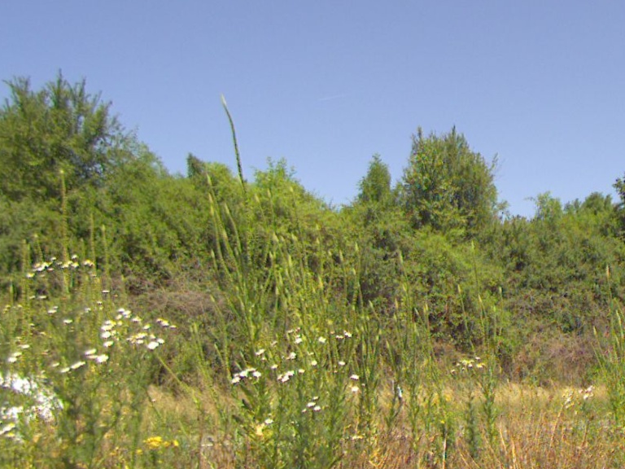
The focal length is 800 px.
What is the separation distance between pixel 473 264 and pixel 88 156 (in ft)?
46.3

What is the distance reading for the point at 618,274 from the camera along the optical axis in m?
34.1

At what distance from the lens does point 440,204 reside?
32.9m

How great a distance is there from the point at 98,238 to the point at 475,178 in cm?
1678

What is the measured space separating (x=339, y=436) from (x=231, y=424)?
16.7 inches

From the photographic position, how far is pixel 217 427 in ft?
11.3

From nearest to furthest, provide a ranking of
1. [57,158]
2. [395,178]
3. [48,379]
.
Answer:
[48,379], [57,158], [395,178]

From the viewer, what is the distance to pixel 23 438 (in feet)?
10.2

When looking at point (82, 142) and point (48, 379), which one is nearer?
point (48, 379)

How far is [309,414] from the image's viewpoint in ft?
9.56

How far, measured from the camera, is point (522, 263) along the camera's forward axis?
3184 centimetres

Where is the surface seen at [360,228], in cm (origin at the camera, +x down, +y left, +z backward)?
(-21, -180, -2965)

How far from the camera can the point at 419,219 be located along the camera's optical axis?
3366 centimetres

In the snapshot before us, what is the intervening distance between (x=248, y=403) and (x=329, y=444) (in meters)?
0.65

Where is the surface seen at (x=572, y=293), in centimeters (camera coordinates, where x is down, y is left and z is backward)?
(218, -1045, -3114)

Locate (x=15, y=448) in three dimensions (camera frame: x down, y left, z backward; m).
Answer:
(0.86, 1.21, -3.47)

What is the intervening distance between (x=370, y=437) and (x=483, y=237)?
106ft

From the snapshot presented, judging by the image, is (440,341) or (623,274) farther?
(623,274)

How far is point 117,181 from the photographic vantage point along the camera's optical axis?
28.6 m

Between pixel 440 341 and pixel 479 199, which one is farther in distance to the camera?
pixel 479 199

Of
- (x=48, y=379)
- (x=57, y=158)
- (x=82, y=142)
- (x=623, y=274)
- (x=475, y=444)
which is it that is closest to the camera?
(x=48, y=379)

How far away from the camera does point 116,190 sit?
2852 centimetres

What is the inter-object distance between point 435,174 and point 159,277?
13251mm
